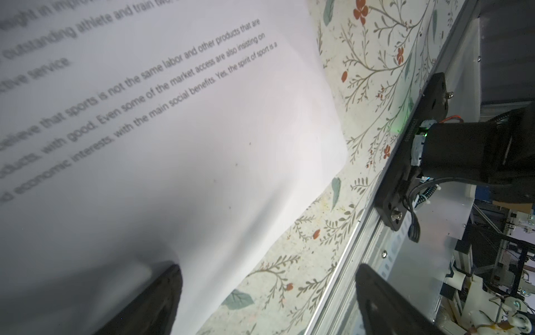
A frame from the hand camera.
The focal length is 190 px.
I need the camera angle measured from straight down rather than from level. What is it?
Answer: 35°
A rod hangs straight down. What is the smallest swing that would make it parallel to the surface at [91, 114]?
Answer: 89°
